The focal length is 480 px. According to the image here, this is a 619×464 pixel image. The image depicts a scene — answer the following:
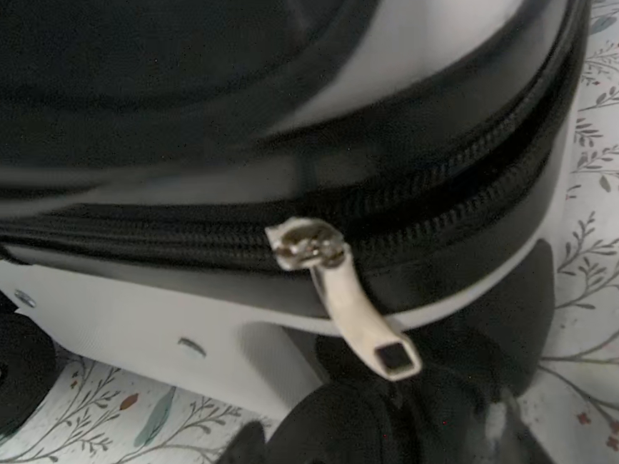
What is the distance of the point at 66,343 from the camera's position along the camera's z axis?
25.8cm

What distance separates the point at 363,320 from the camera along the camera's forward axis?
0.09m

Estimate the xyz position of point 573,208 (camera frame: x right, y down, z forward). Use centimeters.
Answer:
(12.7, -1.1, 21.4)

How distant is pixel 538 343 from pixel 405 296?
9.8 cm

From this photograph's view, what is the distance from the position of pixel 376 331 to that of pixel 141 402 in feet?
0.65

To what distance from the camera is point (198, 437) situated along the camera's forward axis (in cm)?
23.0

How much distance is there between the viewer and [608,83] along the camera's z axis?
10.19 inches

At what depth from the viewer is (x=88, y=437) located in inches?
10.27

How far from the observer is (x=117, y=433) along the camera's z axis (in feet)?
0.83

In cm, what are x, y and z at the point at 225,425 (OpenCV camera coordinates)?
(-3.3, 7.7, 22.7)

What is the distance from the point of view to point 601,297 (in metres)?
0.18

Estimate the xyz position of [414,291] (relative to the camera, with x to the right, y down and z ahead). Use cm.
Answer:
(2.1, 1.0, 9.3)

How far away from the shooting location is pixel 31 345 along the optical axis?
28.0 centimetres

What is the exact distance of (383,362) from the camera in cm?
9.6
